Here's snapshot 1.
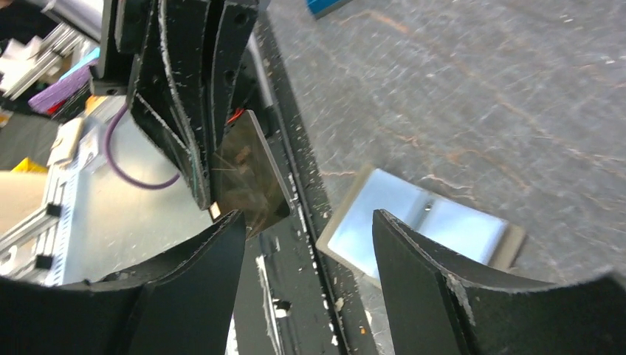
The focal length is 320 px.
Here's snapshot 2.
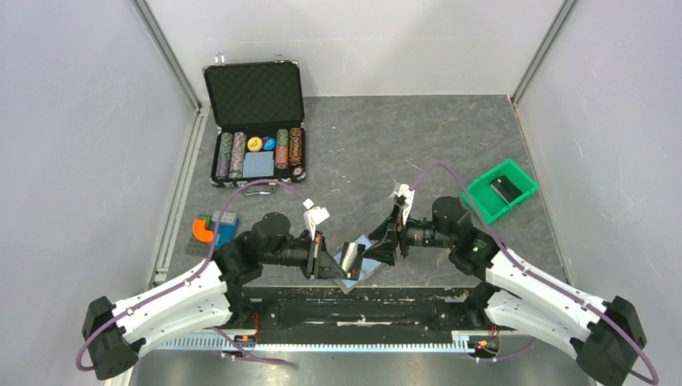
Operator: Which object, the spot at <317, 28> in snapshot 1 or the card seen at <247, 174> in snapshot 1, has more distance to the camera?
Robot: the spot at <317, 28> in snapshot 1
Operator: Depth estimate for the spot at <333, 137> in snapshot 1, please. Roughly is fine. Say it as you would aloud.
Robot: thirty-nine centimetres
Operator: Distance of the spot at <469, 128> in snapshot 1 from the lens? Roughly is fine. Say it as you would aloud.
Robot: thirty-one centimetres
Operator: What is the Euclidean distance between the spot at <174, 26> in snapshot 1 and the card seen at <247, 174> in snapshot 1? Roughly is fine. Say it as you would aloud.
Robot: eight centimetres
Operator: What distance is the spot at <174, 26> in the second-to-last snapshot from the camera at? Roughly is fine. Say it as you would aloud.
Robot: fifteen centimetres
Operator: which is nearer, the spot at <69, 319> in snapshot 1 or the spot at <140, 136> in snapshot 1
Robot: the spot at <69, 319> in snapshot 1
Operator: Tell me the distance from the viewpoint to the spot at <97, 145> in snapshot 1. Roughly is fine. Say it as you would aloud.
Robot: sixty-four centimetres
